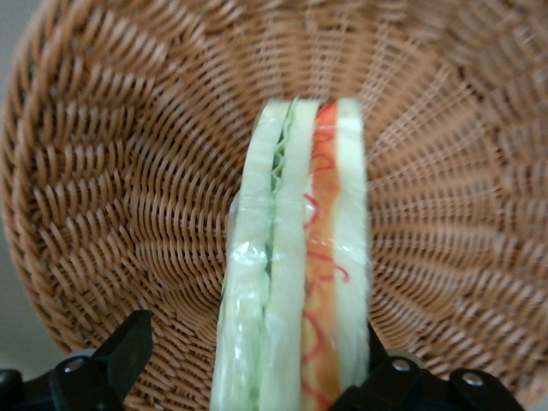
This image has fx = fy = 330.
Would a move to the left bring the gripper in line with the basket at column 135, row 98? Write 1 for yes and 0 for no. 1
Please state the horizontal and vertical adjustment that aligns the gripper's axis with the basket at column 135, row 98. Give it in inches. The gripper should go 2.4 in to the left and 4.2 in up.
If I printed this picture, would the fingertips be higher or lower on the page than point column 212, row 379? In the picture, the fingertips appear higher than point column 212, row 379.
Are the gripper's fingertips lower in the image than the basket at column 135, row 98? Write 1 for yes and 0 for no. 1.
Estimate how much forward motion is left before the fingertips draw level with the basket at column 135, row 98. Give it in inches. Something like 1.2 in.
